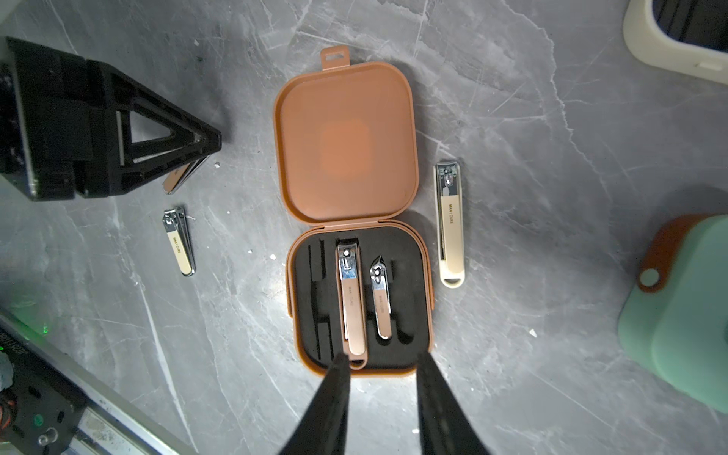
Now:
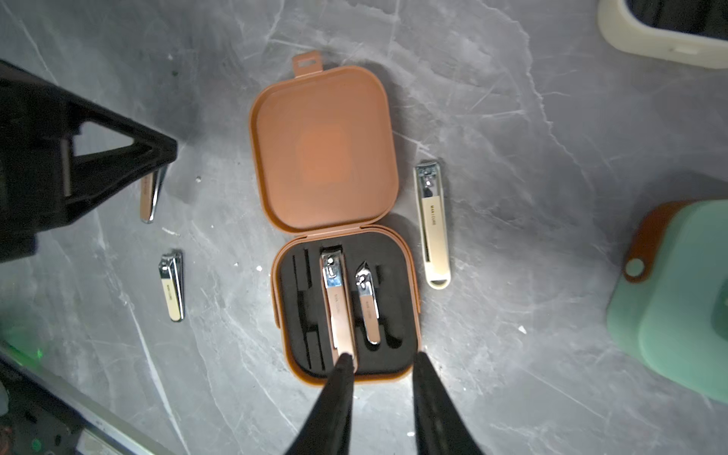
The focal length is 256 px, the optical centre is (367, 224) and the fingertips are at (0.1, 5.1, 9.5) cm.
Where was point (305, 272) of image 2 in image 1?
[319, 262]
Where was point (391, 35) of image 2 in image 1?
[418, 34]
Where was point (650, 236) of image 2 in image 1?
[666, 248]
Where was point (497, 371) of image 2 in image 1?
[505, 373]
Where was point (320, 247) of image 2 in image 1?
[336, 239]
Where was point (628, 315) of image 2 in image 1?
[641, 325]
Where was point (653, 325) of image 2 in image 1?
[666, 337]
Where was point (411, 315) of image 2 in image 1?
[425, 312]
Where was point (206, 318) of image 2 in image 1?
[216, 303]
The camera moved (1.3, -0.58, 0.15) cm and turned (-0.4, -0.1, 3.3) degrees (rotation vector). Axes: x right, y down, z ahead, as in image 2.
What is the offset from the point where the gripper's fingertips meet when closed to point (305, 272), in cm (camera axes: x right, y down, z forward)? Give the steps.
In image 1: (319, 262)
Lens distortion: small
Corrected for the turn = (319, 262) rotated by (0.4, 0.1, -3.3) degrees = (322, 263)
Disparity in x = 322 - 305 = 17 px
Pixels from centre = 322 - 367 = -45 px
Depth = (focal length * move right - pixels from centre * move ahead) / disparity = (256 * 1.3 - (-45) * 0.15) / 17 = (332.8 - (-6.75)) / 17 = 339.55 / 17 = 20.0 cm
Right of the camera ≈ -4.9 cm
Down from the camera ≈ 3.5 cm
Offset = (right, down, depth) - fingertips = (-4.9, 3.5, 20.0) - (0.1, 5.1, 9.5) = (-5.0, -1.6, 10.5) cm
Between the fingers? no
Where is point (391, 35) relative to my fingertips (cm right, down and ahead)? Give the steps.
In image 1: (418, 34)
Lens distortion: small
Corrected for the turn = (418, 34) rotated by (0.4, 0.1, -3.3) degrees = (408, 28)
Disparity in x = 408 - 391 = 17 px
Pixels from centre = 408 - 367 = 41 px
Depth = (focal length * move right - pixels from centre * move ahead) / disparity = (256 * 1.3 - 41 * 0.15) / 17 = (332.8 - 6.15) / 17 = 326.65 / 17 = 19.2 cm
Right of the camera ≈ 1.8 cm
Down from the camera ≈ -13.3 cm
Offset = (right, down, depth) - fingertips = (1.8, -13.3, 19.2) - (0.1, 5.1, 9.5) = (1.7, -18.4, 9.7) cm
Between the fingers? no
